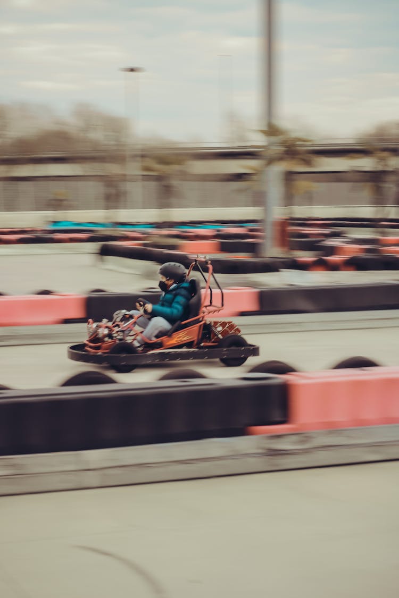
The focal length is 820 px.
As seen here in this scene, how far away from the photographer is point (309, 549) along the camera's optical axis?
3.02 metres

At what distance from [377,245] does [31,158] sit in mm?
34447

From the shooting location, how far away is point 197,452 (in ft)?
12.7

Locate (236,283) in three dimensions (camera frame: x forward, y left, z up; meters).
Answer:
(12.85, -0.58, 0.25)

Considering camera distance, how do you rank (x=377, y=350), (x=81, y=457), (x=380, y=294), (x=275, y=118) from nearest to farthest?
(x=81, y=457), (x=377, y=350), (x=380, y=294), (x=275, y=118)

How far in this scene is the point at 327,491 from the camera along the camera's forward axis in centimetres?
366

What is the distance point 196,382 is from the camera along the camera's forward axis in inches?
162

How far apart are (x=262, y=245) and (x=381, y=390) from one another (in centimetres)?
1049

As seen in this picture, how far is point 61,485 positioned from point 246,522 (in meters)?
0.88

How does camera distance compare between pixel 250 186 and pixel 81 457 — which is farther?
pixel 250 186

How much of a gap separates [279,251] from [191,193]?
36281mm

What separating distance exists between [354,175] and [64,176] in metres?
18.3

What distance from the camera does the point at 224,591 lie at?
2.68m

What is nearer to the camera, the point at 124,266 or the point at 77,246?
the point at 124,266

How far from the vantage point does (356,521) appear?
330 cm

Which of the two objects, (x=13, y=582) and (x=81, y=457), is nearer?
(x=13, y=582)

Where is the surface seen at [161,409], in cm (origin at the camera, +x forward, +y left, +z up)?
(396, 18, -53)

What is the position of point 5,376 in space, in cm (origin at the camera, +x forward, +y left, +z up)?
(641, 152, -61)

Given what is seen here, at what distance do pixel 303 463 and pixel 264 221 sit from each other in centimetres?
1016

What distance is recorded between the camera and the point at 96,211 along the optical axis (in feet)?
135

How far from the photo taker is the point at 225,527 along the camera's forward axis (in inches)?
127

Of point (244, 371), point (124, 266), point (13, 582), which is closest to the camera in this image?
point (13, 582)

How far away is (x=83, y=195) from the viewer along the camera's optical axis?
5053cm
